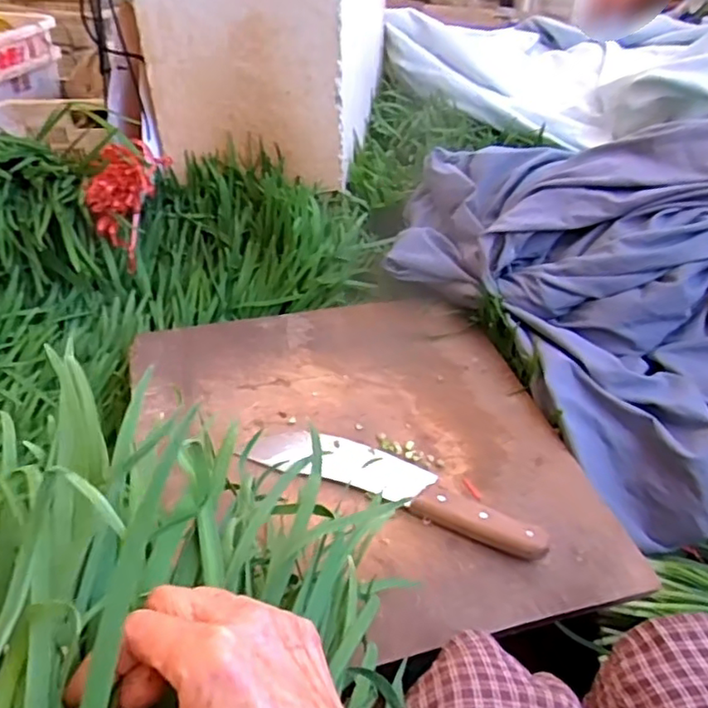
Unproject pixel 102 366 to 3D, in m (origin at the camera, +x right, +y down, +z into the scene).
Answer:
(-0.314, 0.016, 0.784)

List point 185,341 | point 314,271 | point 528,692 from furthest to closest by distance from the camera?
point 314,271 > point 185,341 > point 528,692

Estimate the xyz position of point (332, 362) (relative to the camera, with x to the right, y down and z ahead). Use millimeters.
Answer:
(-24, 10, 727)

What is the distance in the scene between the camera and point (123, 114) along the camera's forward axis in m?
0.87

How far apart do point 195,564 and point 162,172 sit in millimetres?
699

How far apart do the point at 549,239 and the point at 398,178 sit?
344 millimetres

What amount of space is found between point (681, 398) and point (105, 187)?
722mm

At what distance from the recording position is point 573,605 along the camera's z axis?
52.5 centimetres

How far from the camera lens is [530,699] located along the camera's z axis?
0.39 metres

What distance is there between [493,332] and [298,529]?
0.46 m

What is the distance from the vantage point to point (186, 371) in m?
0.69

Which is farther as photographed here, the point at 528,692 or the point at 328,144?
the point at 328,144

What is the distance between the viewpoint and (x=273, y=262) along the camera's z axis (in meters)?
0.83

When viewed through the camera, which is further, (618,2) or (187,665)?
(618,2)

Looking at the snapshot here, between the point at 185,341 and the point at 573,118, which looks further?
the point at 573,118

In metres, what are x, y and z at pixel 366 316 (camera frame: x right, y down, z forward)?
(0.015, -0.048, 0.809)

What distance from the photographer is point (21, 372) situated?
0.75 meters

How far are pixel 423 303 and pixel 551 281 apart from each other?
0.576ft

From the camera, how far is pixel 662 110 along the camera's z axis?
102.0 centimetres

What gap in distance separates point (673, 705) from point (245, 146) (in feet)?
2.56

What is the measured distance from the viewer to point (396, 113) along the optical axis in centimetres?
124.5

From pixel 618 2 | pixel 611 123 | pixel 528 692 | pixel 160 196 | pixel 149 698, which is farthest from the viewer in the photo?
pixel 618 2

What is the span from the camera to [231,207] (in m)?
0.88
